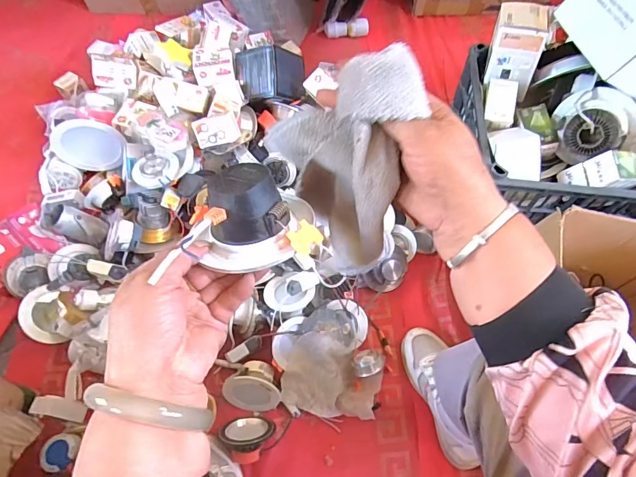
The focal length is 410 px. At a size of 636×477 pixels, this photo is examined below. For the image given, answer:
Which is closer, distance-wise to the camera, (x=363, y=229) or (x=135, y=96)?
(x=363, y=229)

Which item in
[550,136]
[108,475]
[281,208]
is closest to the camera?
[108,475]

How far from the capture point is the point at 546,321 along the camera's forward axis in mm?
280

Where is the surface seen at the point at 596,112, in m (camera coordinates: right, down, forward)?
(0.458, -0.206, 0.640)

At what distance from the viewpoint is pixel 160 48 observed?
37.49 inches

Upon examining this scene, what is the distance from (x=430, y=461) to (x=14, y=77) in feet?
4.471

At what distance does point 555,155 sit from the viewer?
2.430 ft

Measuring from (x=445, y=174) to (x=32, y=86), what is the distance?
1258mm

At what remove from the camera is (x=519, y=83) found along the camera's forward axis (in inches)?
29.33

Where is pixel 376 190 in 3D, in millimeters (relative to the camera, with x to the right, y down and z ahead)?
(43, -35, 295)

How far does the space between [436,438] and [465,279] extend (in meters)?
0.548

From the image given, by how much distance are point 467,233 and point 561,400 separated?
0.121 metres

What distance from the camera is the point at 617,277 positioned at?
778 mm

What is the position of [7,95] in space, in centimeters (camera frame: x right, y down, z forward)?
(-80.1, -37.0, 112.9)

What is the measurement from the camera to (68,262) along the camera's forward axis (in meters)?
0.790

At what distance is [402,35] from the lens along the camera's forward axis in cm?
127.7

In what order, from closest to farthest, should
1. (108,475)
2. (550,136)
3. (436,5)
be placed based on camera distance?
(108,475) → (550,136) → (436,5)

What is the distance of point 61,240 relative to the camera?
0.865 meters

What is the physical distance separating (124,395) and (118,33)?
1323 mm

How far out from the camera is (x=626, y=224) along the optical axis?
0.655 metres

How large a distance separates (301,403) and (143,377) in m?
0.533

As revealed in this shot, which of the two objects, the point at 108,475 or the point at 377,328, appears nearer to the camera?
the point at 108,475

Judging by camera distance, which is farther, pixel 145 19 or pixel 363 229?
pixel 145 19
